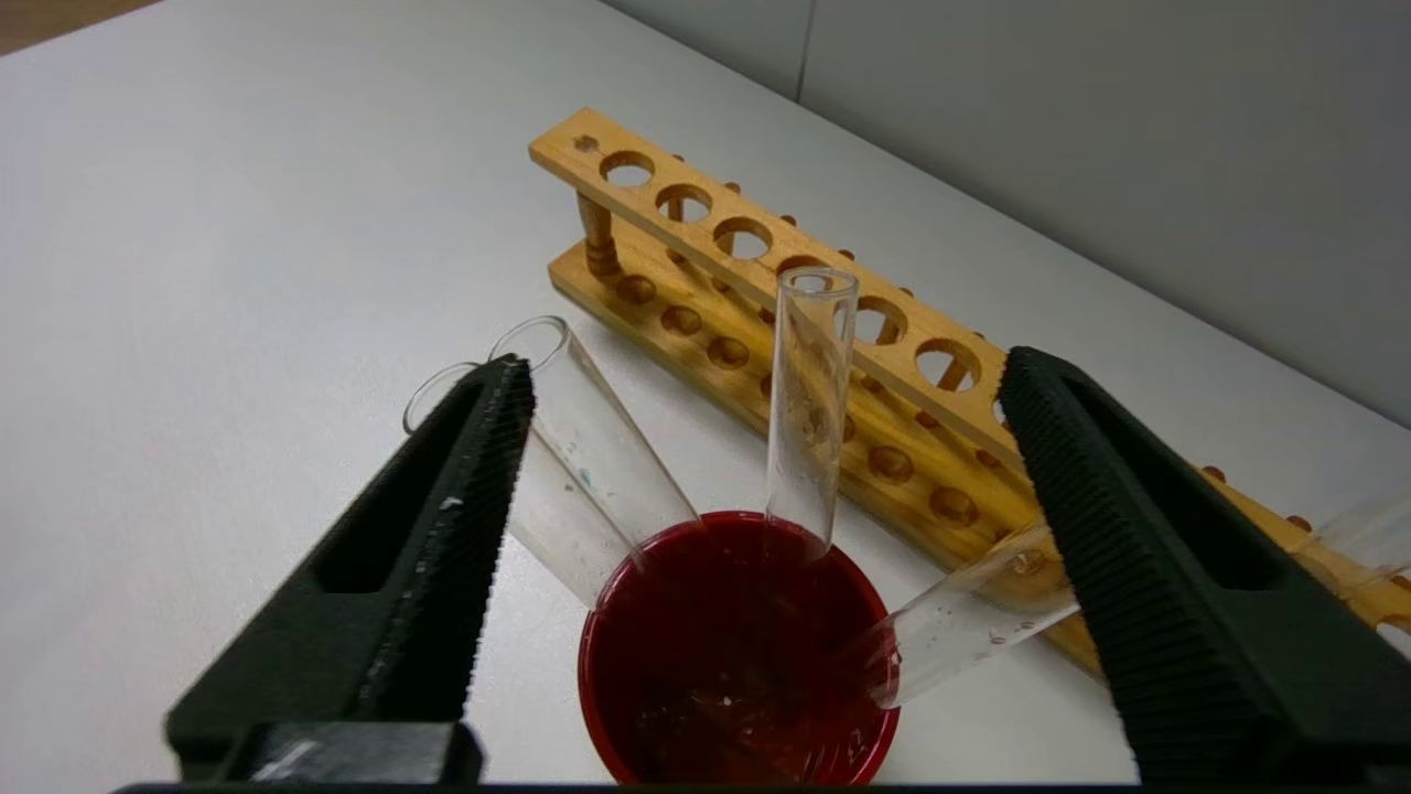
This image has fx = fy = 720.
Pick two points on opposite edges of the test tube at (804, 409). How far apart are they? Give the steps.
True size ≈ 1.7 cm
Opposite edges: (771, 406), (844, 413)
Size in the image = √((844 − 771)² + (413 − 406)²) = 73 px
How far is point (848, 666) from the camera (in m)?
0.190
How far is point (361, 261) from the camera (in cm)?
36.7
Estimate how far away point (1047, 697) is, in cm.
26.8
